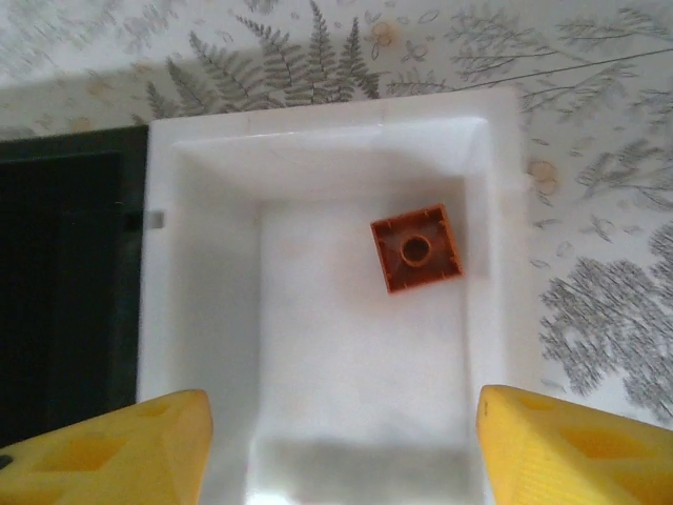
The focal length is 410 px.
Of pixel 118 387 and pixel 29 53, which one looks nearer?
pixel 118 387

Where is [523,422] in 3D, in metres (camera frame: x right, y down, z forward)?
(0.033, 0.030, 0.073)

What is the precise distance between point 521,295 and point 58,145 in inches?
6.56

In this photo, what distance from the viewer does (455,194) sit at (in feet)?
0.63

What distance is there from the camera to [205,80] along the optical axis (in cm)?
23.1

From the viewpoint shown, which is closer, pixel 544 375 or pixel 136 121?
pixel 544 375

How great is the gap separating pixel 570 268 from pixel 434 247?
6.4 cm

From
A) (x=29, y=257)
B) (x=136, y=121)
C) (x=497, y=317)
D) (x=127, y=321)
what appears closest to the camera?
(x=497, y=317)

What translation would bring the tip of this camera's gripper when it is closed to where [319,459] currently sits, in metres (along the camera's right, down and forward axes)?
(-0.011, 0.062, 0.098)

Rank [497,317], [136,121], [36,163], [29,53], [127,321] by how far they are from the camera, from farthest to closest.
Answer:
[29,53] > [136,121] > [36,163] > [127,321] > [497,317]

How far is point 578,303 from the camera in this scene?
0.592ft

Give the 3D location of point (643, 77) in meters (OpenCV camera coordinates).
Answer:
(0.139, -0.080, 0.186)

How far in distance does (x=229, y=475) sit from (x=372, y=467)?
0.211ft

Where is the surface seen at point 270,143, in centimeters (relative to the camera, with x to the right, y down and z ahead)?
(-2.3, -3.7, 13.9)

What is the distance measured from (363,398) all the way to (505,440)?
117mm

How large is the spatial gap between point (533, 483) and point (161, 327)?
0.11 m

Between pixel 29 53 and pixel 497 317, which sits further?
pixel 29 53

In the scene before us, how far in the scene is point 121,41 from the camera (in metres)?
0.24

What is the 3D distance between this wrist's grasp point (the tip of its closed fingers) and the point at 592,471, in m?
0.05

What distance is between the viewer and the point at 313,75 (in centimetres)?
21.8

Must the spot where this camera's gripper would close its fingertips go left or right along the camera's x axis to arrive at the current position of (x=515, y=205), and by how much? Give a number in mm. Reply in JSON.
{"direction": "right", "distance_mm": 49}

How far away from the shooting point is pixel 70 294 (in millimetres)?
220

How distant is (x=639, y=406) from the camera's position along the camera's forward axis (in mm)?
171

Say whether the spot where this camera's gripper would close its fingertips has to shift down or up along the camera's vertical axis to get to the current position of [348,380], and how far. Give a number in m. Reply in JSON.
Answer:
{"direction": "down", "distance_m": 0.025}

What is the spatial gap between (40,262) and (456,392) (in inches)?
8.61

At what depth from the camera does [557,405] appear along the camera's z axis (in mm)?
78

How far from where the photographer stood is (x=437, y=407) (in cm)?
18.5
